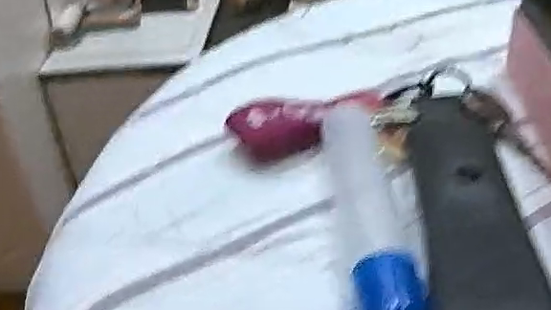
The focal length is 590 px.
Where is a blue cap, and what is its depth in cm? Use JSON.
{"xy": [394, 302], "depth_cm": 20.7}
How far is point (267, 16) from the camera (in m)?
1.138
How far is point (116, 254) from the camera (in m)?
0.247
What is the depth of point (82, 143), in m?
1.061
